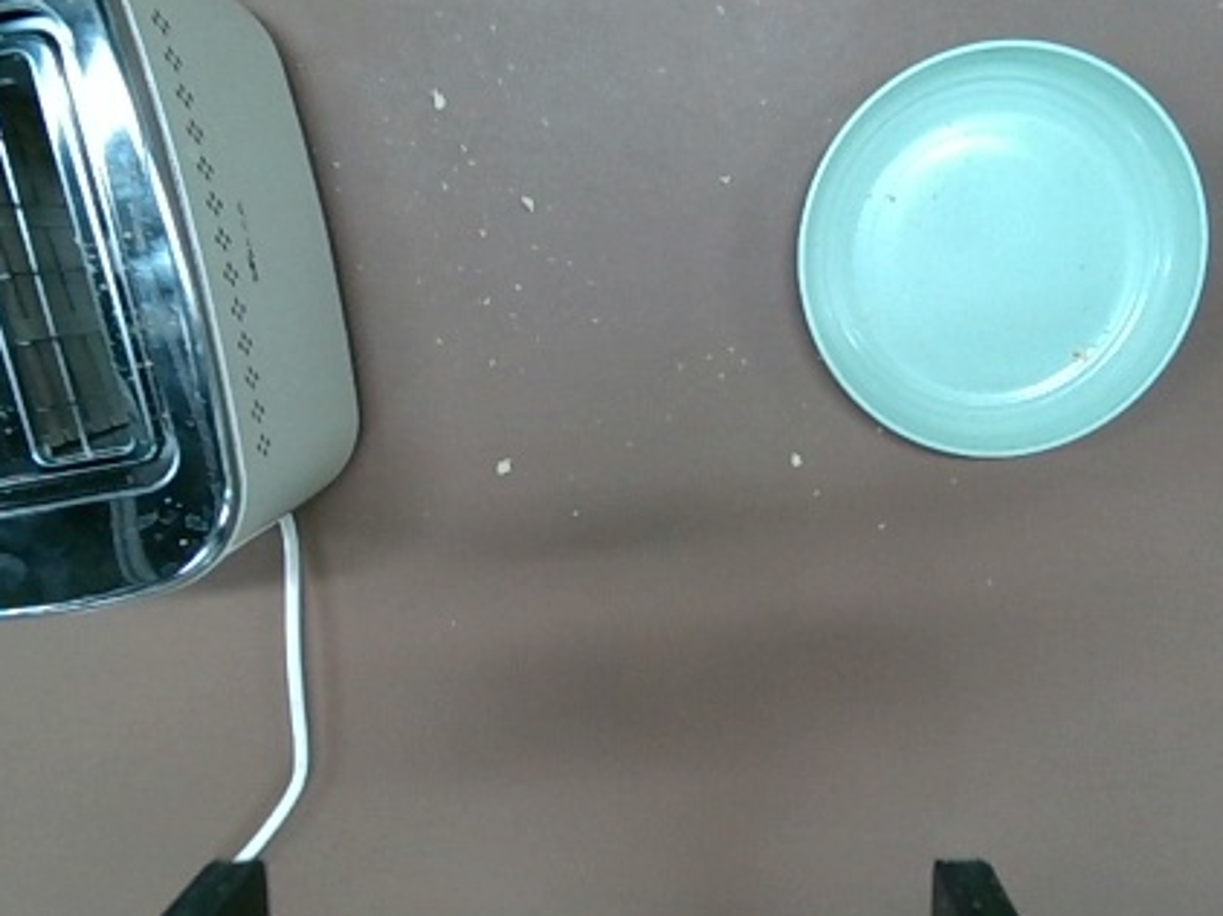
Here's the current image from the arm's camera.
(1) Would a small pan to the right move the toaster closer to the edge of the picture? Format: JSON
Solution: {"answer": "yes"}
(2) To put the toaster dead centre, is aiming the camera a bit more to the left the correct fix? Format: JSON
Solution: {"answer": "yes"}
